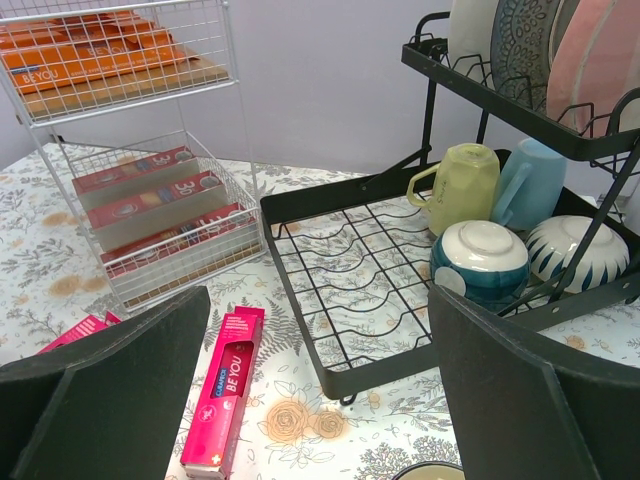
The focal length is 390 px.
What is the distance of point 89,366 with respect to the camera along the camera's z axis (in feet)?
0.243

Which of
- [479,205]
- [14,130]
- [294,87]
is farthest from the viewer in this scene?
[14,130]

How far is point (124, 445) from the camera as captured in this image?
8.6cm

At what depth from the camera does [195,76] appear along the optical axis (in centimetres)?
39.0

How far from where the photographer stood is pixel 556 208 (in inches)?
21.06

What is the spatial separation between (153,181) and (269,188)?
19.3 centimetres

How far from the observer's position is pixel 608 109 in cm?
29.2

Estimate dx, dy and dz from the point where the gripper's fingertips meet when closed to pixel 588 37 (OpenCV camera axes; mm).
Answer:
(175, -153, 102)

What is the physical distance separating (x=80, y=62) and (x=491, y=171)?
0.448m

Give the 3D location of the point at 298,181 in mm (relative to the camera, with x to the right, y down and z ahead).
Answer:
(-39, -113, 709)

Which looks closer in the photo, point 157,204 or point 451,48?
point 451,48

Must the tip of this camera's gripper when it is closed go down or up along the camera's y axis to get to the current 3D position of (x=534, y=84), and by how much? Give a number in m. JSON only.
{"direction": "up", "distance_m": 0.156}

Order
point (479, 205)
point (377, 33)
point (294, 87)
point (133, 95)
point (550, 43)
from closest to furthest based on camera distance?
point (550, 43) → point (133, 95) → point (479, 205) → point (377, 33) → point (294, 87)

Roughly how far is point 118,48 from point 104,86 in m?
0.061

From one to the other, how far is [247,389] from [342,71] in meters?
0.501

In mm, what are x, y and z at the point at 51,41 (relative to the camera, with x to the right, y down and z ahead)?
(-308, -232, 445)

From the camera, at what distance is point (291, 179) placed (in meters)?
0.716

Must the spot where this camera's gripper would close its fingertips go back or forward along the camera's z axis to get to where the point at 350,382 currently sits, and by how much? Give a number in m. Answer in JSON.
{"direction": "forward", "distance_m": 0.206}

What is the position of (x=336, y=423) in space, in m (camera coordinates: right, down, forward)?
(0.015, 0.171, 0.374)

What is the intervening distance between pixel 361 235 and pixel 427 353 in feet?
0.761

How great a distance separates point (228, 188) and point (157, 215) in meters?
0.149

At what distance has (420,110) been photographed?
0.637 m

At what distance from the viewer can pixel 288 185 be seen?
2.290ft

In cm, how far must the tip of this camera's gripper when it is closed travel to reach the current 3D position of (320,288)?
35.0

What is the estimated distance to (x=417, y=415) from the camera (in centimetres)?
37.6

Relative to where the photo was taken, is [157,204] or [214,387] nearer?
[214,387]

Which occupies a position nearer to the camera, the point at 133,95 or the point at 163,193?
the point at 133,95
